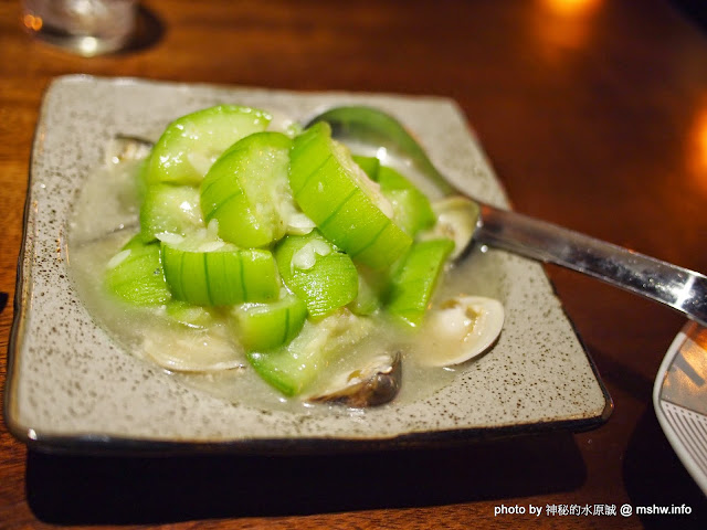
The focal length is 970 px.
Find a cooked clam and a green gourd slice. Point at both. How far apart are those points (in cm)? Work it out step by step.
Cooked clam: pixel (192, 350), depth ≈ 32.6 cm
Green gourd slice: pixel (344, 200), depth ≈ 33.9 cm
Offset across the image ≈ 7.2 cm
Depth offset = 33.9 − 32.6 = 1.3 cm
Distance = √(offset across the image² + depth offset²) = √(7.2² + 1.3²) = 7.3 cm
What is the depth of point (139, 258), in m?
0.344
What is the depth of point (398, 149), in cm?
44.8
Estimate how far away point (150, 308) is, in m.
0.340
